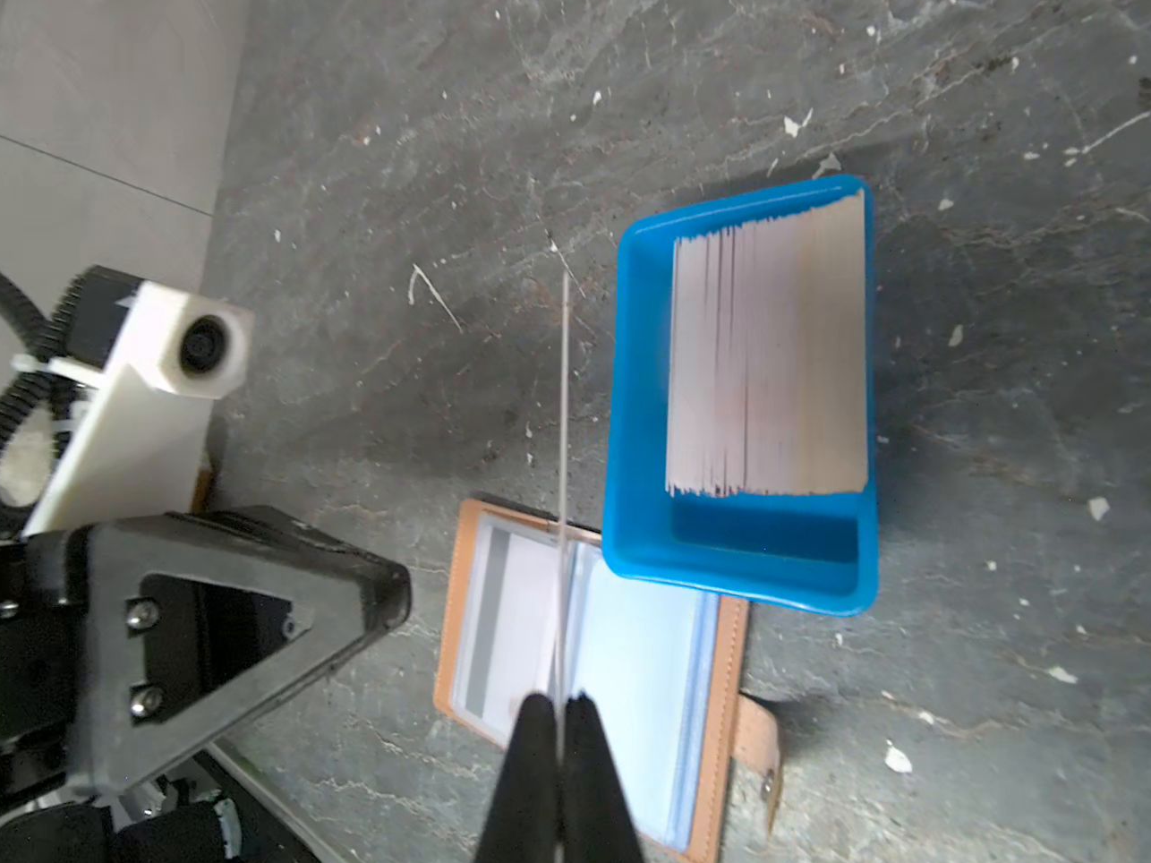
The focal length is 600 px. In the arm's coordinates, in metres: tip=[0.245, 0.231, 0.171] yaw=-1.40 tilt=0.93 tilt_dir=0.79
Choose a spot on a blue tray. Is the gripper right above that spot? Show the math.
Blue tray: pixel (778, 549)
Going straight down, the gripper lands at: (836, 625)
Error right in the picture ≈ -0.018 m
Error up in the picture ≈ 0.024 m
Picture right, in the arm's axes = (cos(yaw), sin(yaw)) = (cos(-1.40), sin(-1.40)) = (0.170, -0.985)
Picture up, in the arm's axes = (-sin(yaw), cos(yaw)) = (0.985, 0.170)
Move = error right * picture right + error up * picture up = -0.018 * (0.170, -0.985) + 0.024 * (0.985, 0.170) = (0.021, 0.022) m
New position = tip + move = (0.245, 0.231) + (0.021, 0.022) = (0.266, 0.253) m
Distance to move = sqrt(0.021^2 + 0.022^2) = 0.030 m
Lined up (within 0.02 m)? 0.030 >= 0.02, so no
